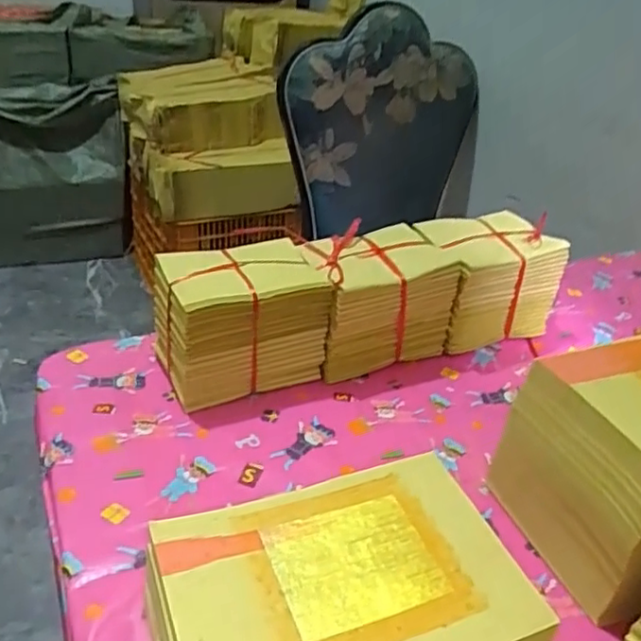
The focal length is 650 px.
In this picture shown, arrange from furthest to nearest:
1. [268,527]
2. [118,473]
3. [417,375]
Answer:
[417,375]
[118,473]
[268,527]

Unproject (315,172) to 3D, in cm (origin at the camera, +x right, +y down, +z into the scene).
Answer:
(-1.1, -30.1, 132.1)

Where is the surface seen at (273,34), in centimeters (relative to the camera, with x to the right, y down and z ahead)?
(-14.3, -87.3, 198.1)

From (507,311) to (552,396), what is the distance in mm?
283

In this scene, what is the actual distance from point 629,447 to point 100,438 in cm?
46.8

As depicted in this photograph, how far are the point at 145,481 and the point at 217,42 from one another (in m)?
1.85

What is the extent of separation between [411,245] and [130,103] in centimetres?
157.5

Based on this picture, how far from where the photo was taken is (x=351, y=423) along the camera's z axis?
68.5 centimetres

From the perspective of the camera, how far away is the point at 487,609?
16.39 inches

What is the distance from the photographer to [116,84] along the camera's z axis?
2087 mm

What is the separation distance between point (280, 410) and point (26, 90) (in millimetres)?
1919

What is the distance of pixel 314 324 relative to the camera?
698mm

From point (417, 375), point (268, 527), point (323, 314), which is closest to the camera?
point (268, 527)

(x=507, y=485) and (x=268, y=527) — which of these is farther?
(x=507, y=485)

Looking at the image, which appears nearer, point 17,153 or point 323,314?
point 323,314

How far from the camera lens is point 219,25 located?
2.05 metres

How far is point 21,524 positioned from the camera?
1431 mm

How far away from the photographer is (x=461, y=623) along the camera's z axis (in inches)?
16.14

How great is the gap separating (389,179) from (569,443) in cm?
102.8

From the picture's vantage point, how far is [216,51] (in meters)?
2.14

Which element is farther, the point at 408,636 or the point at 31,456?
the point at 31,456

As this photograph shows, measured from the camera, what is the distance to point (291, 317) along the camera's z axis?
68.0 cm

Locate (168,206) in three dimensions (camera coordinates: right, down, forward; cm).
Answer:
(-43.8, -32.9, 187.3)
